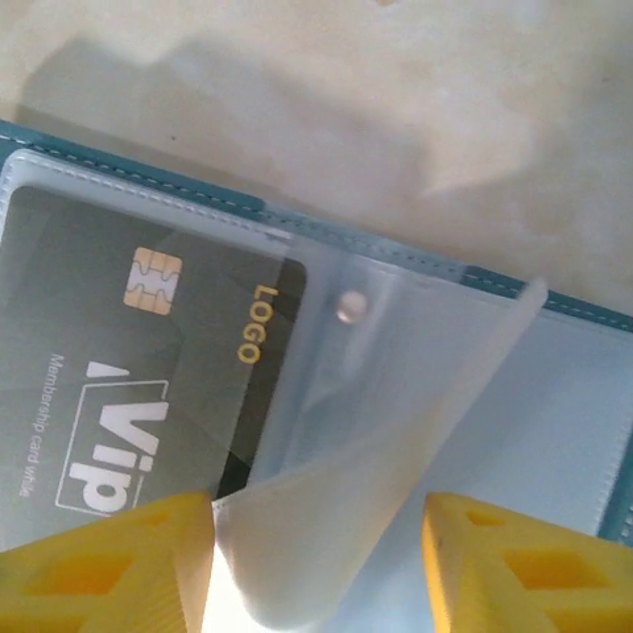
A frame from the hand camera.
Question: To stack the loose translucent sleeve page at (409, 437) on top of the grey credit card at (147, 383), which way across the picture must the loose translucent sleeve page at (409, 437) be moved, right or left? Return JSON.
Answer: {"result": "left"}

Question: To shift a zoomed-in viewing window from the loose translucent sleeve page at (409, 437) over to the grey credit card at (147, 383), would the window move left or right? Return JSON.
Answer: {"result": "left"}

